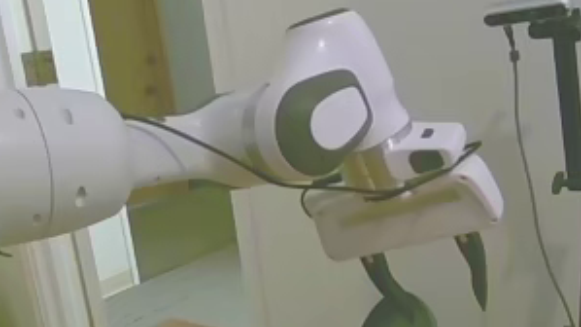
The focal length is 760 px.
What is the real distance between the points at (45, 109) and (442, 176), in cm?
38.6
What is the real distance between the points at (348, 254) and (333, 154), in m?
0.192
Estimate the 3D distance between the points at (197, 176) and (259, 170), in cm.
7.4
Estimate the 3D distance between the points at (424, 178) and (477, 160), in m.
0.054
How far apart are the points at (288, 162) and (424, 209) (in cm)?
18.0
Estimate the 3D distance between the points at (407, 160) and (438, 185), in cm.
4.6
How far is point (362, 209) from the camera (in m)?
0.802
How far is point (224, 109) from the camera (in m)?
0.721
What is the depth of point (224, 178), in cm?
74.4
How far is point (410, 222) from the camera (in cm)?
78.6
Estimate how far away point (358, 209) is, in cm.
80.4
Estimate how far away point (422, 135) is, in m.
0.749
